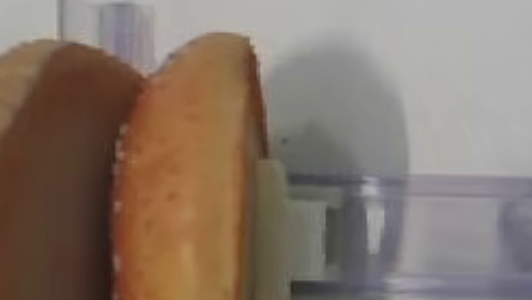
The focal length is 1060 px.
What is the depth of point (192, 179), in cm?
20.7
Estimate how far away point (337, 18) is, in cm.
29.6
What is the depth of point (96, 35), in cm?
30.6
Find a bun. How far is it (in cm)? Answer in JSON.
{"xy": [194, 142], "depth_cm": 20.9}
